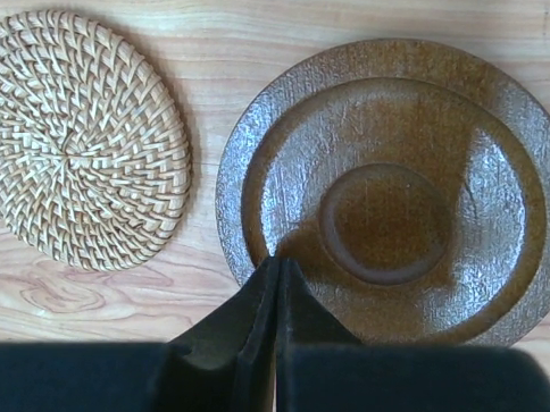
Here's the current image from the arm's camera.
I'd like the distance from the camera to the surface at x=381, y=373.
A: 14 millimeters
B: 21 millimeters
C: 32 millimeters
C: 32 millimeters

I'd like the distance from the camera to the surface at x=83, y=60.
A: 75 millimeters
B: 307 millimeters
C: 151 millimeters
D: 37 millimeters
C: 151 millimeters

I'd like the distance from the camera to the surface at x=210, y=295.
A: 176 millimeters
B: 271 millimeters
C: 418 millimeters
A: 176 millimeters

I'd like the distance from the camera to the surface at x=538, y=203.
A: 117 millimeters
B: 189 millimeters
A: 117 millimeters

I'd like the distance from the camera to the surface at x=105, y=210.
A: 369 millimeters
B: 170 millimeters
B: 170 millimeters

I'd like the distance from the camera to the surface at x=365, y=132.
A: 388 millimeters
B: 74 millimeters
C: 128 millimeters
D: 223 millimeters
C: 128 millimeters

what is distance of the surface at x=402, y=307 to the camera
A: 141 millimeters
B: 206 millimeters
A: 141 millimeters

